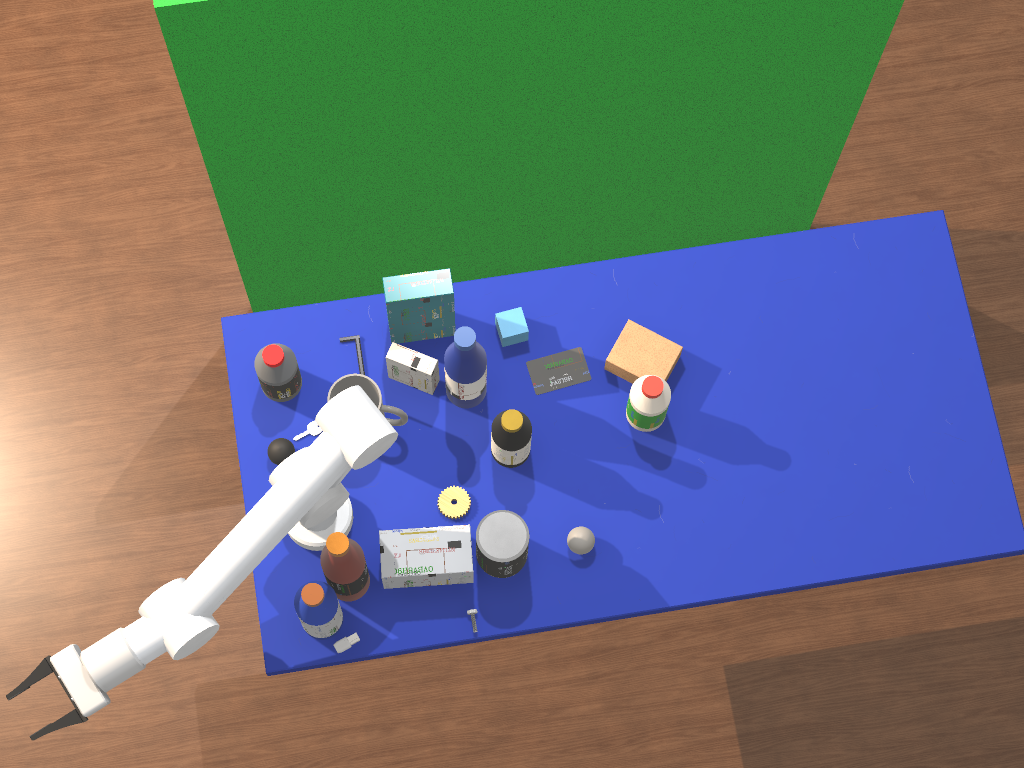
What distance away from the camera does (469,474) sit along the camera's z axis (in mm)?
2825

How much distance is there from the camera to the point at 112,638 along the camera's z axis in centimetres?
260.7

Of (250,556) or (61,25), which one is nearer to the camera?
(250,556)

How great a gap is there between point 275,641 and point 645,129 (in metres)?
1.14

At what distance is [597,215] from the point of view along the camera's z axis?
12.025 ft

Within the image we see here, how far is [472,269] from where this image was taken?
150.50 inches

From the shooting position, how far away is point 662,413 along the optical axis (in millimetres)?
2784

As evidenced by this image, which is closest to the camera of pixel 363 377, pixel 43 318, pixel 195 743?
pixel 363 377

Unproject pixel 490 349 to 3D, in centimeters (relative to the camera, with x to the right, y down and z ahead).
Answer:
(-3.2, -5.1, 288.5)

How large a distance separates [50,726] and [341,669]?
1081 millimetres

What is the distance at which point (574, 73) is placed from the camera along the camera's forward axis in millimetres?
3089

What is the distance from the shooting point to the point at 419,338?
2.88 m

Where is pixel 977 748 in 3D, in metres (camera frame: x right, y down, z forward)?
(0.864, 0.677, 3.617)

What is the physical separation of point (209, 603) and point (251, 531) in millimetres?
118

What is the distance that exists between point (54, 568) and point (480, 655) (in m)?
0.83

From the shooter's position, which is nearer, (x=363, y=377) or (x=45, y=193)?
(x=363, y=377)

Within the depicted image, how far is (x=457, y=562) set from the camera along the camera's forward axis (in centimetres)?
271.0
